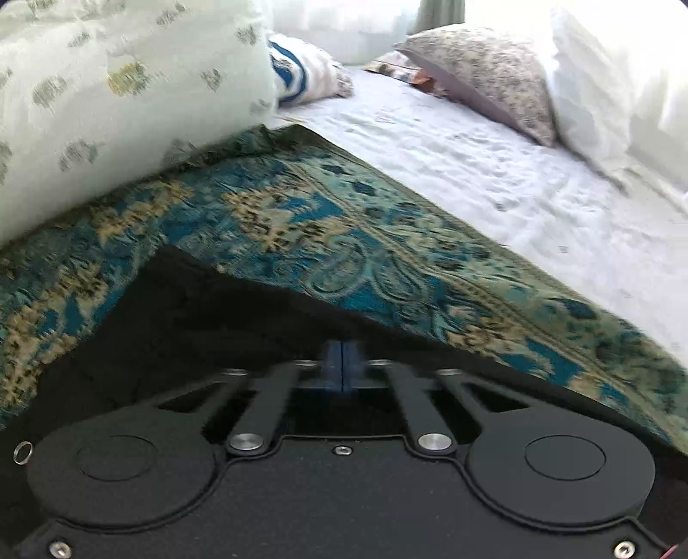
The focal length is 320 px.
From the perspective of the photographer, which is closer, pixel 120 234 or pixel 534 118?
pixel 120 234

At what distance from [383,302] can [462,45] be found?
0.68m

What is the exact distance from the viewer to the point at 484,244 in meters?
0.25

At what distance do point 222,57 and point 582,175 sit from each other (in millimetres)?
581

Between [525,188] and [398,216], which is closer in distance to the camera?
[398,216]

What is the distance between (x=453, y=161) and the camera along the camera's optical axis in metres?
0.38

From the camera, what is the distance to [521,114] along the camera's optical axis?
1.738ft

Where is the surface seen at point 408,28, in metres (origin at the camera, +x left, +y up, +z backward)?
(-0.281, 1.035, -1.070)

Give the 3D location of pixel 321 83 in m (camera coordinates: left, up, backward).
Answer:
(0.043, 0.373, -0.565)

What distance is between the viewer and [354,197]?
0.953ft

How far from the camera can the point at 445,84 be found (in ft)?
2.15

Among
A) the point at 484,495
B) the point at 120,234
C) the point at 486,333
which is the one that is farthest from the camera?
the point at 120,234

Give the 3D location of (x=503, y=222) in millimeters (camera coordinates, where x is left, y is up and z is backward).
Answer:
(-157, 46, -285)

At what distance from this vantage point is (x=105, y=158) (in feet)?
0.79

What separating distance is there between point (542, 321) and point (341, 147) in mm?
309

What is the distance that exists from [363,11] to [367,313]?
124.9cm

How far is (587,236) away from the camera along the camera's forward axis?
0.943 ft

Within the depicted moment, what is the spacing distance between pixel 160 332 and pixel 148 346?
0.036ft

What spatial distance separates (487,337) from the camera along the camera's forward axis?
0.18 m

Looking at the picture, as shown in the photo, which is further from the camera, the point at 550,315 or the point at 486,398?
the point at 550,315

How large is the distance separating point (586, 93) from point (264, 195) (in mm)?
614

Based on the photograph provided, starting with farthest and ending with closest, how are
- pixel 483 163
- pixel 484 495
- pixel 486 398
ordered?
pixel 483 163 → pixel 486 398 → pixel 484 495

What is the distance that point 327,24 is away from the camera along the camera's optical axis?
88.1 centimetres
